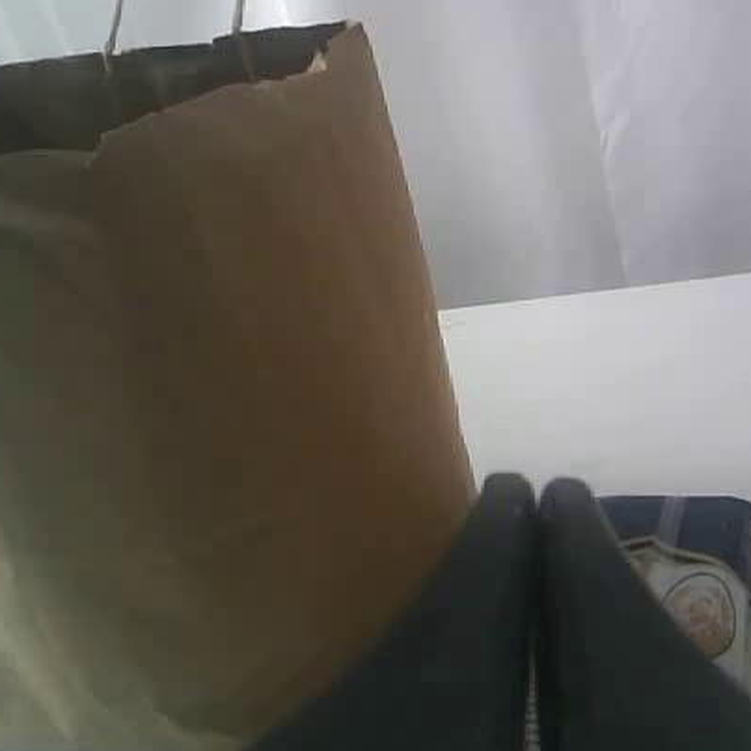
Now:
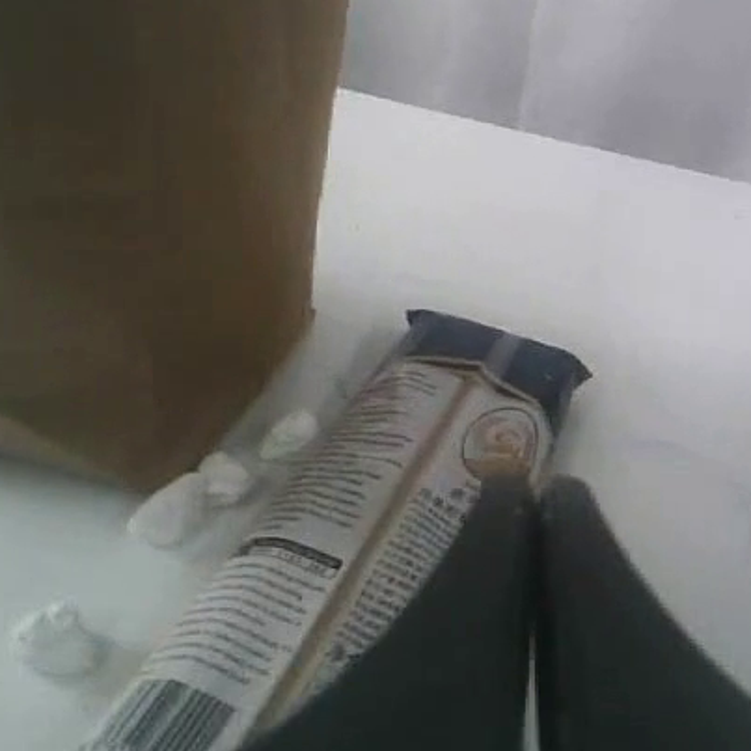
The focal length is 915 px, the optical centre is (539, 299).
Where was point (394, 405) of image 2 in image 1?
hidden
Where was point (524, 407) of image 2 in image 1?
[707, 569]
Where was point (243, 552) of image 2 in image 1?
out of view
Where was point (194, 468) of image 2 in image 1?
hidden
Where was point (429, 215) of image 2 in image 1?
[568, 401]
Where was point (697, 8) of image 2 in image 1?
out of view
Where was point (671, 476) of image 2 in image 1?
out of view
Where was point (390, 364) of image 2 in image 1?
hidden
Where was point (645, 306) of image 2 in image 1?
out of view
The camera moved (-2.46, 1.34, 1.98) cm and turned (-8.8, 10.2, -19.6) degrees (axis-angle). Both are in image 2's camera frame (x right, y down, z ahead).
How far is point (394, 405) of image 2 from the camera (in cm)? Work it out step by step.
Match in image 1: hidden, so can't triangulate
Depth ≈ 37.7 cm
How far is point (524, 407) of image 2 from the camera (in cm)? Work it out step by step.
Match in image 1: (707, 569)
Lens distortion: small
With the camera's turn undone = (707, 569) rotated by (8.8, -10.2, 19.6) degrees = (470, 434)
Parallax in x = 470 − 524 = -54 px
Pixels from centre = 470 − 539 = -69 px
Depth = (focal length × move right − pixels from centre × move ahead) ÷ parallax = (915 × (-2.46) − (-69) × 1.98) ÷ (-54) = (-2250.9 − (-136.62)) ÷ (-54) = -2114.28 ÷ (-54) = 39.2 cm
